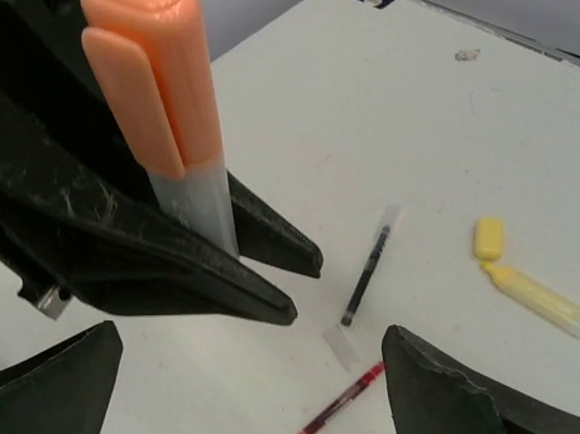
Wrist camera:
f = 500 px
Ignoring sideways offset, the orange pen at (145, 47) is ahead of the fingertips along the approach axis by 0.4 in.
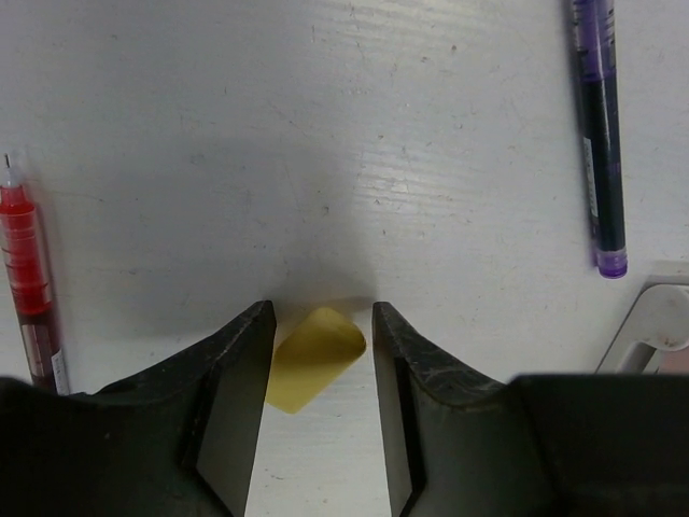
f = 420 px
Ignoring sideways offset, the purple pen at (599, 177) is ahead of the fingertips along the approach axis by 1.1 in.
